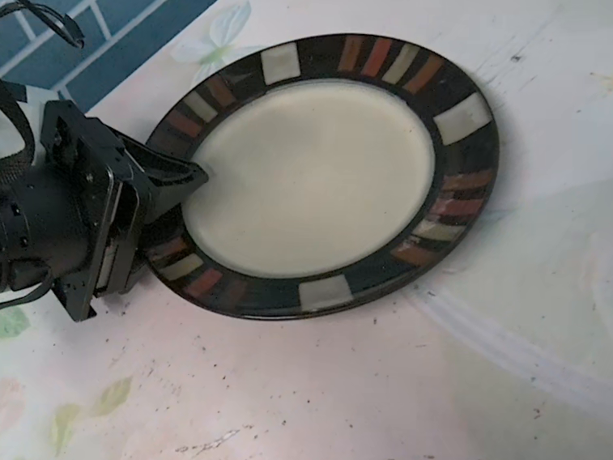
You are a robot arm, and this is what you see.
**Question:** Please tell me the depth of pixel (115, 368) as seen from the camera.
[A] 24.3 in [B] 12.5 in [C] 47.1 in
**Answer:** [B]

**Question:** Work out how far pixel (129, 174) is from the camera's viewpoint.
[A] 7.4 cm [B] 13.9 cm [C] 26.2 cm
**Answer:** [C]

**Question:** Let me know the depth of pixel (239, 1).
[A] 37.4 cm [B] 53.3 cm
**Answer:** [B]

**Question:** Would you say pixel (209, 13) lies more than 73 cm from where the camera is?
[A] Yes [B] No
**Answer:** [B]

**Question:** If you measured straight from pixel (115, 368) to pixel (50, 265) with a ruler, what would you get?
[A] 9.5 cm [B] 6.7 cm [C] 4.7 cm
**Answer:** [A]

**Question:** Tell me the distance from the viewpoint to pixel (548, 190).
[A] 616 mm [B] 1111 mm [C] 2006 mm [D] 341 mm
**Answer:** [D]

